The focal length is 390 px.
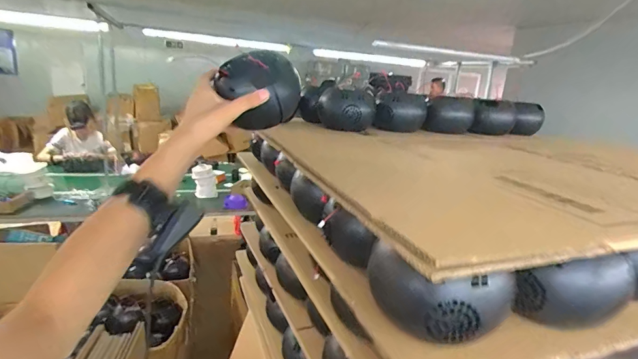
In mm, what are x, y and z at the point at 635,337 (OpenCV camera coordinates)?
(322, 161, 392)

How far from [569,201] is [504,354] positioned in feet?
0.67

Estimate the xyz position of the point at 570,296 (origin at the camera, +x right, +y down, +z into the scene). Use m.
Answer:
(0.244, 0.113, 0.374)

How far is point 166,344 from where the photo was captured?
129.0cm

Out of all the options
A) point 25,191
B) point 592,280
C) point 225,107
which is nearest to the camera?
point 592,280

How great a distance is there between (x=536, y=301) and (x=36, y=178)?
8.603 ft

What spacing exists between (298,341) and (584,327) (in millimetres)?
447

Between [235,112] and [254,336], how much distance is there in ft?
3.21

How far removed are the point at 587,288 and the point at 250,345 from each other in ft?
3.66

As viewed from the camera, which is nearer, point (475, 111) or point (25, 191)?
point (475, 111)

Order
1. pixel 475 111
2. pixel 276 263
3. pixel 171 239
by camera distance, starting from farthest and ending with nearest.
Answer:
pixel 475 111 → pixel 276 263 → pixel 171 239

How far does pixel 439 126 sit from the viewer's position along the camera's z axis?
95.2cm

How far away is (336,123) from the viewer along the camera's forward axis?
0.87 meters

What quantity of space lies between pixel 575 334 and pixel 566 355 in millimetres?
30

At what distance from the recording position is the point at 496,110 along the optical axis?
0.99m

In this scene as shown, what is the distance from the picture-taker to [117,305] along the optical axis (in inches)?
54.21

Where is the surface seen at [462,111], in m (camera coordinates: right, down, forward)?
(0.348, -0.164, 0.938)

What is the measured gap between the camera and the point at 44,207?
2.23 meters

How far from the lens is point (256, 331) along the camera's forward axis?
128.0 cm

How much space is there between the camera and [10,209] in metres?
2.12

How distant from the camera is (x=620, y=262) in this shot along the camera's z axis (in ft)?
1.18

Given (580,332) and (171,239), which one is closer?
(580,332)

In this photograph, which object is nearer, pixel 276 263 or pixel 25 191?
pixel 276 263
